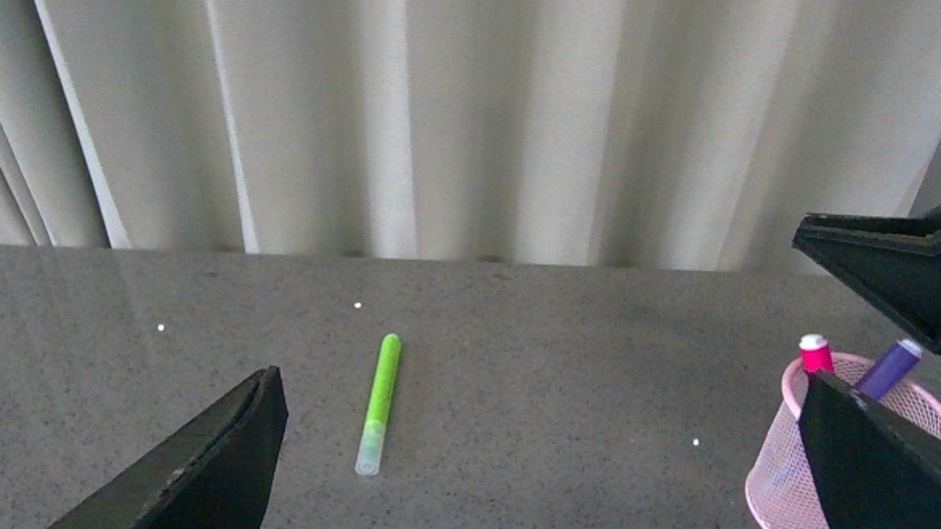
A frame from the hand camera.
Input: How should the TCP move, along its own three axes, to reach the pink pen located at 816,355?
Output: 18 centimetres to the right / 16 centimetres down / 21 centimetres forward
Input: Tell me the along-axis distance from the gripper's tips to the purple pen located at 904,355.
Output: Approximately 21 centimetres
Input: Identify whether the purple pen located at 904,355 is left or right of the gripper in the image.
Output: Right
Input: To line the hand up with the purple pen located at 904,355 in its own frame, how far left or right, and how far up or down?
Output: 24 centimetres to the right / 16 centimetres down
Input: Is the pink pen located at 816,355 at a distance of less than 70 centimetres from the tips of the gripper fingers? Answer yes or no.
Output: Yes
